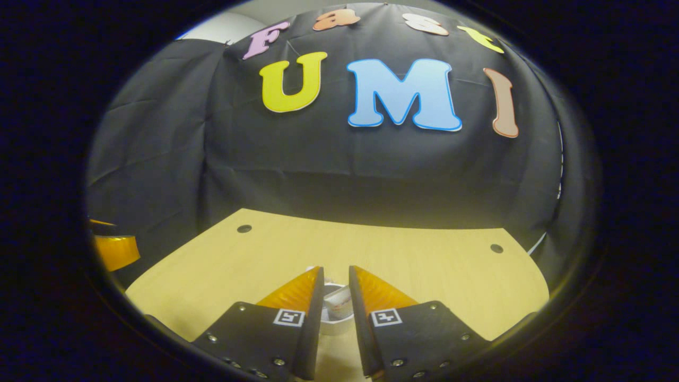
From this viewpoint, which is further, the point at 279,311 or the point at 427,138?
the point at 427,138

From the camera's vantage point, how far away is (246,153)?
0.68 m

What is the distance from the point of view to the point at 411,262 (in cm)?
41.6

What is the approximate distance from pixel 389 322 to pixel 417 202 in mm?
593

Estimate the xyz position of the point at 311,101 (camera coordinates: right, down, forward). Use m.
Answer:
(-0.088, -0.437, 0.523)

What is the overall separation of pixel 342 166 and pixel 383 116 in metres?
0.25

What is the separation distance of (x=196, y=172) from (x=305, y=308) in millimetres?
920

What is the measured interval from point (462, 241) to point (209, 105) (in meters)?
1.35

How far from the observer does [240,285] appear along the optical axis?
32.3cm

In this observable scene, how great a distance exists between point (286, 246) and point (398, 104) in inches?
23.84

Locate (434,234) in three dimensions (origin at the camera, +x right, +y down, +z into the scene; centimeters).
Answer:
(34.4, 10.7, 53.9)

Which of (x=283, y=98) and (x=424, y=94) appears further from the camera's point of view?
(x=283, y=98)

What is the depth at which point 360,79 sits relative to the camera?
1.375ft

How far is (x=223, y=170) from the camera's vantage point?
0.68 m

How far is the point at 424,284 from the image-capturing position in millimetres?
332

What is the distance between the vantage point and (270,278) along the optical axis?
1.181ft

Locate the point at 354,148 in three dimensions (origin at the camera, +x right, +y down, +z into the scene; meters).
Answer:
(0.062, -0.233, 0.569)

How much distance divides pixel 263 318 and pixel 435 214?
66.2 centimetres

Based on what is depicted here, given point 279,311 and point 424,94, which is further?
point 424,94

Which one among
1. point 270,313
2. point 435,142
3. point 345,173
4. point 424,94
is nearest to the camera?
point 270,313

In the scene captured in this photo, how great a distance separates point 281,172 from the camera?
0.70 metres

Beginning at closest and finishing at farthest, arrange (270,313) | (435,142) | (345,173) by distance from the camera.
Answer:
1. (270,313)
2. (435,142)
3. (345,173)

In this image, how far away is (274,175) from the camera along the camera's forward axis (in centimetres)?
71.5
